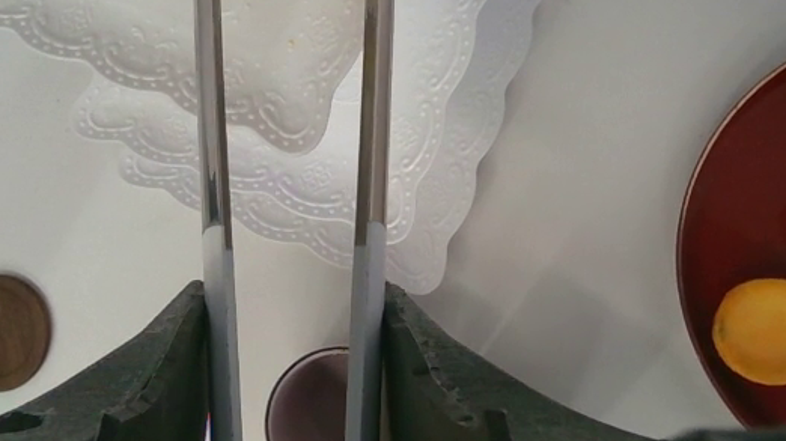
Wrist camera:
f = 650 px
> To shove the orange tart toward the middle of the image, which side of it do you press on, left or right?
right
> Would a sideways shift to the camera's right take the gripper away from or toward the orange tart?
toward
